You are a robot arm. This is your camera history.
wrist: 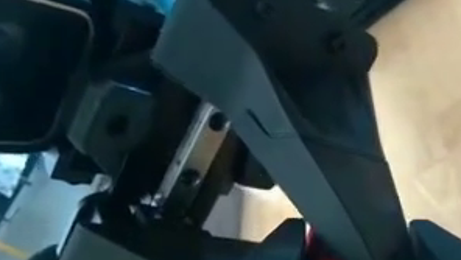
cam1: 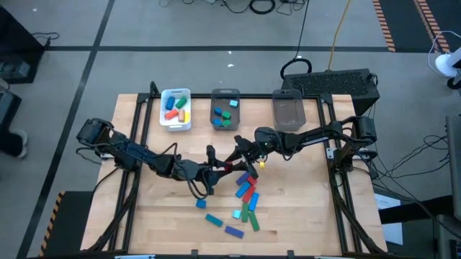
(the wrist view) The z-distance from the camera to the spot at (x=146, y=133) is 15.3 cm.
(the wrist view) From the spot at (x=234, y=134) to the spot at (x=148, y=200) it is 3.3 cm.
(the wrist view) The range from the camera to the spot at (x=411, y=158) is 35.4 cm.
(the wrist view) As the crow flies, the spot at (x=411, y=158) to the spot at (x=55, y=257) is 26.6 cm.
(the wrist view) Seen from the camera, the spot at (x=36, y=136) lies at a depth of 15.9 cm.
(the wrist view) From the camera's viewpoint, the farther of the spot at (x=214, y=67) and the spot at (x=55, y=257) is the spot at (x=55, y=257).
